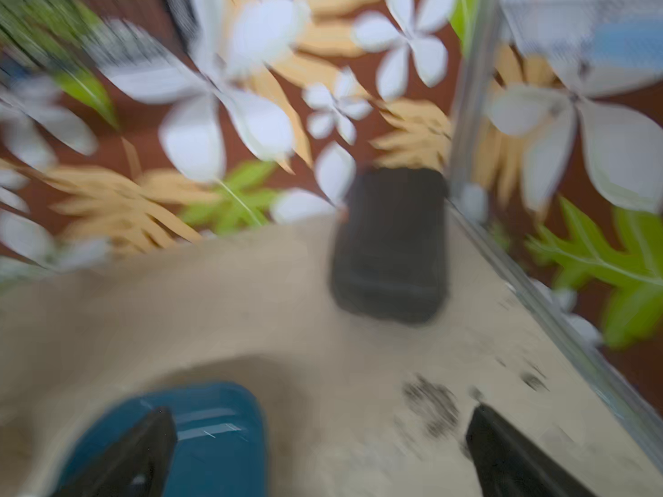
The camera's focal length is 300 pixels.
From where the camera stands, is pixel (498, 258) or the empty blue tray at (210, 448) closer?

the empty blue tray at (210, 448)

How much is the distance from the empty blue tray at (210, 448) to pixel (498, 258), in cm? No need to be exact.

46 cm

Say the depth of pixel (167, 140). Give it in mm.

426 mm

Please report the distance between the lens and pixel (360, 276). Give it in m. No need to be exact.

0.34 m

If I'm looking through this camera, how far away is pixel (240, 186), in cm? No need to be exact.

50 cm

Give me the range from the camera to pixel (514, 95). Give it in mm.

427 mm

